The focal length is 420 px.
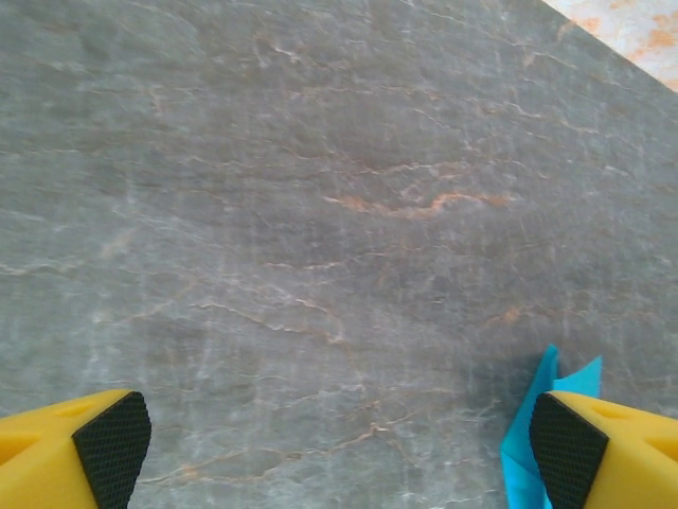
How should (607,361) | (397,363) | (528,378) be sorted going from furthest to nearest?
(607,361), (528,378), (397,363)

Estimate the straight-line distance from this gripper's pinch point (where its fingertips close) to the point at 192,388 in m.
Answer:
0.19

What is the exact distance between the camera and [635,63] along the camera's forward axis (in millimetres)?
480

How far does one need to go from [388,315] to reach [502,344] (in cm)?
10.7

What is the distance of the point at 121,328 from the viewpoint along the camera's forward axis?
0.25 meters

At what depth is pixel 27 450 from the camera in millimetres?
67

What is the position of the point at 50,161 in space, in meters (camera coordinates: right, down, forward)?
(-0.174, -0.057, 0.253)

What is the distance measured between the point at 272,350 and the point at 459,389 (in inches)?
5.90

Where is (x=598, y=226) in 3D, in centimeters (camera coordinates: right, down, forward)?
(26.1, -2.9, 40.8)

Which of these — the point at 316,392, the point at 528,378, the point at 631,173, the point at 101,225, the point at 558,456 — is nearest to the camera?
the point at 558,456

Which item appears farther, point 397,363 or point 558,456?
point 397,363

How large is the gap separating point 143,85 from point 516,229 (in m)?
0.32

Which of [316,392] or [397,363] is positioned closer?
[316,392]

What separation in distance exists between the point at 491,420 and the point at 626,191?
29.0 centimetres

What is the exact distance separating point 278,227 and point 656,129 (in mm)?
461

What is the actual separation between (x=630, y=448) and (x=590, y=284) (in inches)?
14.92

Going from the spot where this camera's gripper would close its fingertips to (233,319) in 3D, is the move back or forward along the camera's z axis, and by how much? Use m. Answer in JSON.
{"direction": "forward", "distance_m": 0.180}

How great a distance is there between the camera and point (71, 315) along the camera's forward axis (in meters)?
0.24

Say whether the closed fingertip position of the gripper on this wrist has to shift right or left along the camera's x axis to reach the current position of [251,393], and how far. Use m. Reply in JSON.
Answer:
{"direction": "left", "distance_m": 0.054}

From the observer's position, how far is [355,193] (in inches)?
12.65

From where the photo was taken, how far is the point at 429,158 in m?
0.35

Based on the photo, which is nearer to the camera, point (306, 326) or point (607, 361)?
point (306, 326)

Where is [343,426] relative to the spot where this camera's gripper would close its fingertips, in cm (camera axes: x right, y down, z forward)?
(0.6, 8.3, 19.1)

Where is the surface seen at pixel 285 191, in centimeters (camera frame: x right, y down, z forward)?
(-3.5, -4.6, 30.2)

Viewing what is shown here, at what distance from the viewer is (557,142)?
41.0cm

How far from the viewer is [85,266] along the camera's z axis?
24.9 cm

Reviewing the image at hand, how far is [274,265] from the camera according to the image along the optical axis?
0.948 ft
